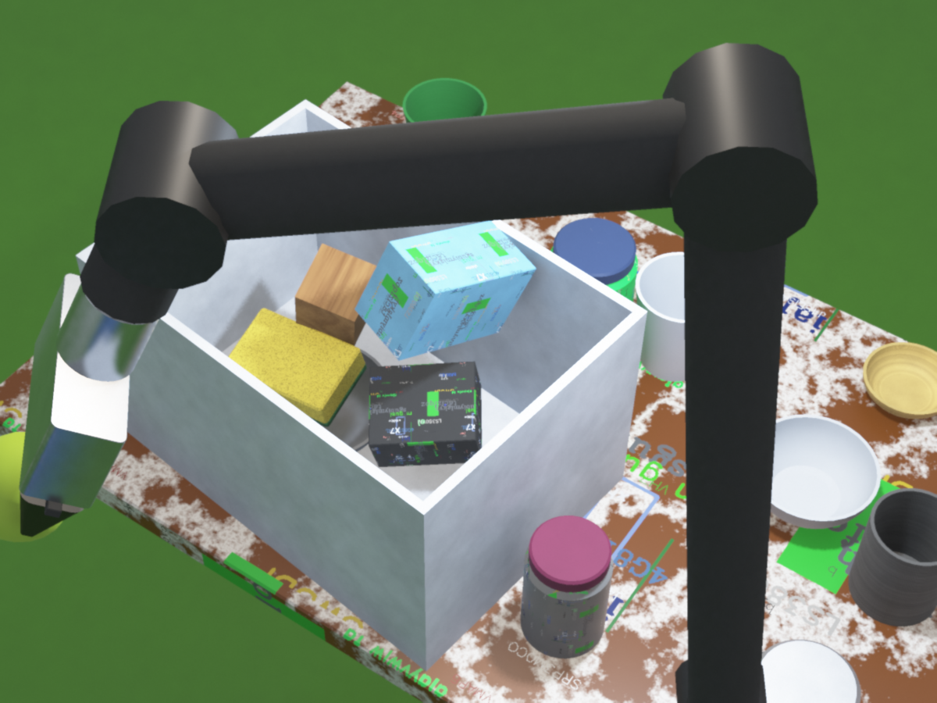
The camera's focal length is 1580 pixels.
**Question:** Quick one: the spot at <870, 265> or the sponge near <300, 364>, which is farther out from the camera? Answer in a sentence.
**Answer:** Of the pair the sponge near <300, 364> and the spot at <870, 265>, the one farther out is the spot at <870, 265>.

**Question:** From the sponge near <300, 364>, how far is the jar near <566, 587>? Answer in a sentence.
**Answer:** The estimated distance from the jar near <566, 587> to the sponge near <300, 364> is 0.33 m.

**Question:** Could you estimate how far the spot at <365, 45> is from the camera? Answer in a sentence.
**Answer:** The spot at <365, 45> has a depth from the camera of 2.93 m.

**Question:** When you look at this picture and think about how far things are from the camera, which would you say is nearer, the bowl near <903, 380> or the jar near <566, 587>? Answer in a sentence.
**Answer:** Of the two, the bowl near <903, 380> and the jar near <566, 587>, the one nearest the camera is the jar.

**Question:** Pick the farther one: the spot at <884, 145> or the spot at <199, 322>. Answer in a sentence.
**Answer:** Of the spot at <884, 145> and the spot at <199, 322>, the one sitting further away is the spot at <884, 145>.

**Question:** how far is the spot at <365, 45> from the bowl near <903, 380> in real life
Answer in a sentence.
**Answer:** The distance from the bowl near <903, 380> to the spot at <365, 45> is 1.68 m.

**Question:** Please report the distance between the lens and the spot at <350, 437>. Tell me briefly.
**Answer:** The scene depth at the spot at <350, 437> is 1.42 m.

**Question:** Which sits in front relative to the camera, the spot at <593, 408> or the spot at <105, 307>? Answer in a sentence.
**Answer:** The nearer to the camera, of the spot at <593, 408> and the spot at <105, 307>, is the spot at <105, 307>.

